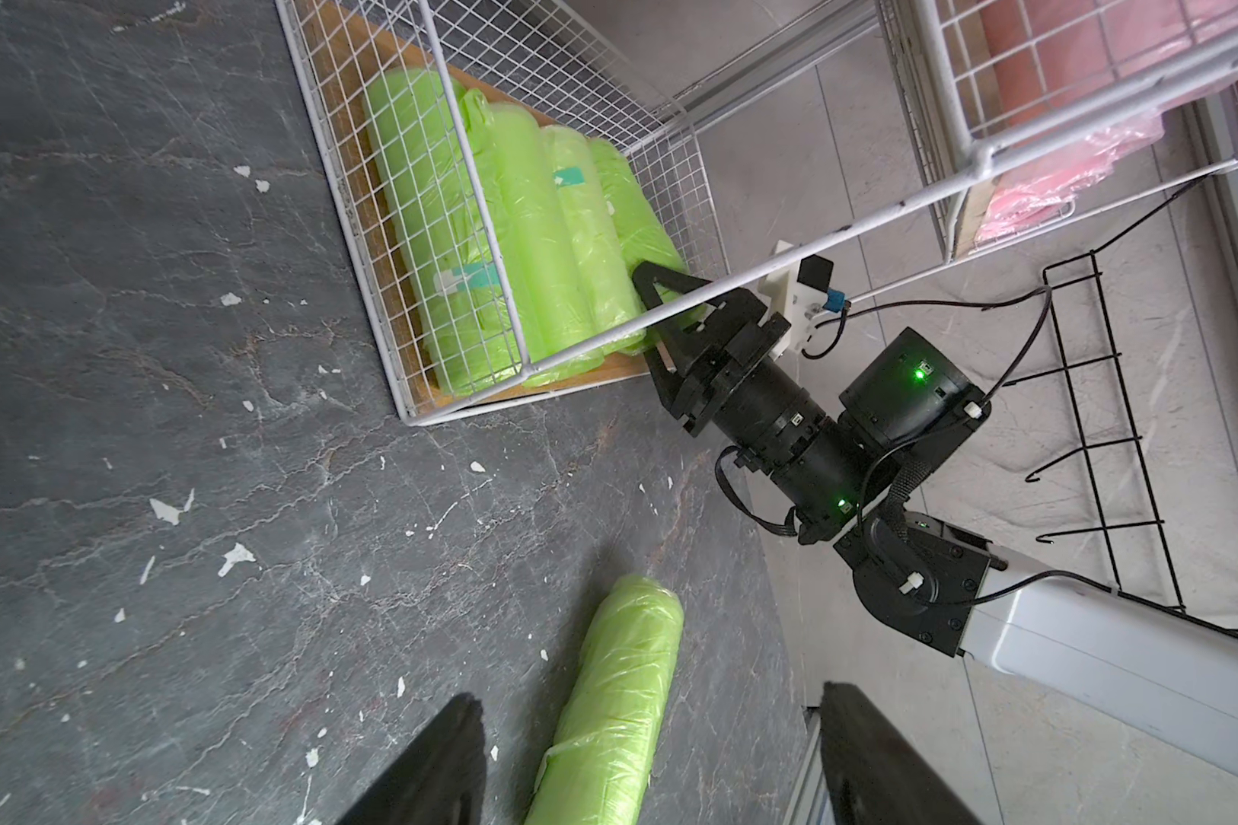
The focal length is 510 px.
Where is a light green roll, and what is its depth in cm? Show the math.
Position in the image: (578, 186)
Edges: (566, 127), (620, 324)
Apparent size = √((620 − 566)² + (324 − 127)²) = 204 px
Physical size ≈ 12.0 cm
Depth = focal length × physical size ÷ apparent size = 510 × 12.0 ÷ 204 = 30.0 cm
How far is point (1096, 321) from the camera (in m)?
0.492
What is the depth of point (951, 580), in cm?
28.8
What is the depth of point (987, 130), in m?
0.127
